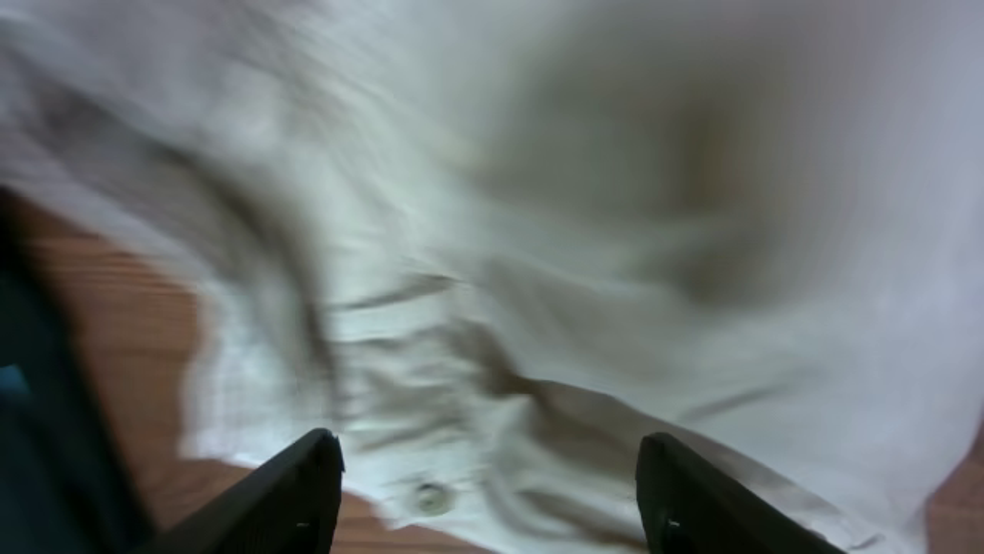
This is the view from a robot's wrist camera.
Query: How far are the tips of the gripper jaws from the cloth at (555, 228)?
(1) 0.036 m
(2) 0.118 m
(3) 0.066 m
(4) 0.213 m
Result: 2
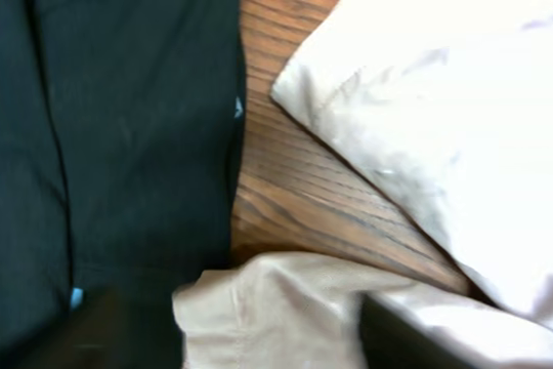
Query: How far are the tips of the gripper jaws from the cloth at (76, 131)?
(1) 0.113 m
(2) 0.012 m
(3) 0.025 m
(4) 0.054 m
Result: 1
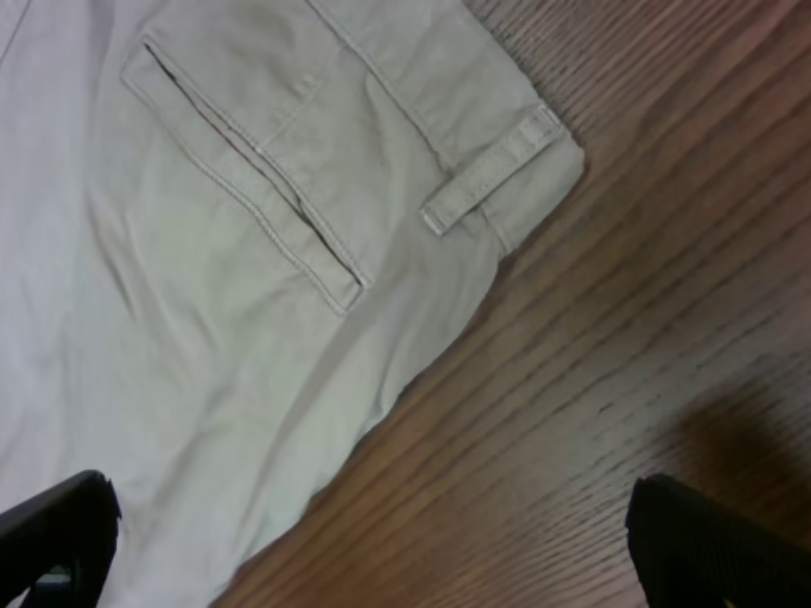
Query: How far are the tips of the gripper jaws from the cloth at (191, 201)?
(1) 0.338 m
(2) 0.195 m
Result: 2
